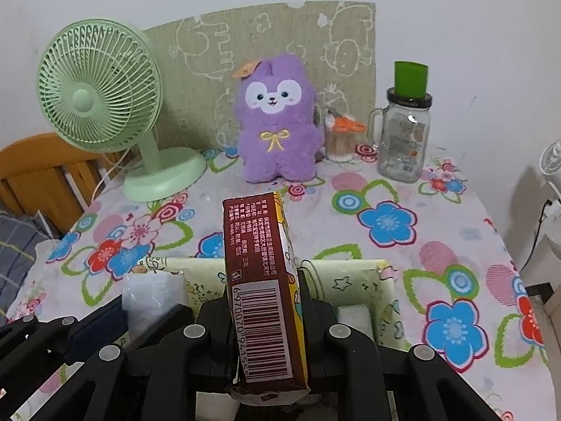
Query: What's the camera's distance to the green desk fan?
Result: Approx. 0.283 m
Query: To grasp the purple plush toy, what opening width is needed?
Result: Approx. 0.119 m
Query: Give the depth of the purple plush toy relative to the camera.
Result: Approx. 0.413 m
